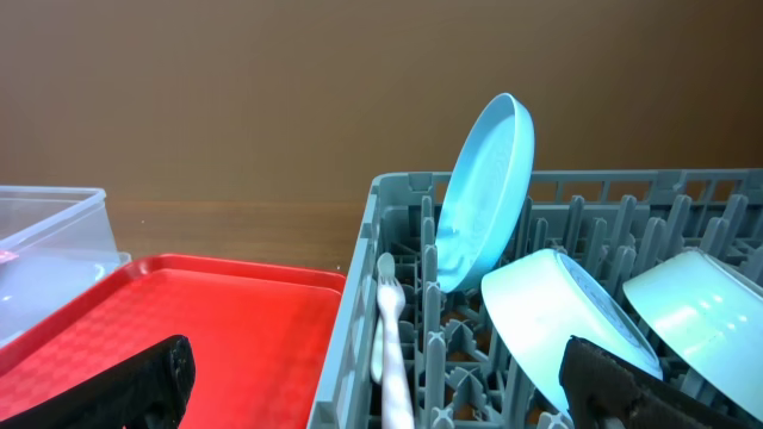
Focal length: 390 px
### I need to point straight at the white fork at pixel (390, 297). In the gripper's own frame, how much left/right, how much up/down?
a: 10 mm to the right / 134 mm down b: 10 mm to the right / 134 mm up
a

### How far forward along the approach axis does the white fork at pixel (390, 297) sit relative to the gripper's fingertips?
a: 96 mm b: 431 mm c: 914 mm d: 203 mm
d

